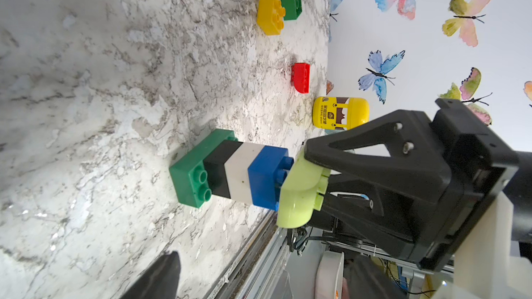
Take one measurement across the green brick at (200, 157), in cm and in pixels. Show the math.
Actual size ≈ 6.3 cm
Edges: (180, 202), (214, 130)
Size in the image = √((214 − 180)² + (202 − 130)²) = 80 px
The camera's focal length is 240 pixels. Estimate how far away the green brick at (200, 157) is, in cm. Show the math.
Distance from the camera = focal length × actual size ÷ size in the image = 240 × 6.3 ÷ 80 = 18.9 cm
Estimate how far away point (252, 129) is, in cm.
29.9
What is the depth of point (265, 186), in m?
0.164
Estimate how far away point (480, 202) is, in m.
0.125
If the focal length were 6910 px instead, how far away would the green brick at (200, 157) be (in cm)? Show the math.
Distance from the camera = focal length × actual size ÷ size in the image = 6910 × 6.3 ÷ 80 = 544.2 cm
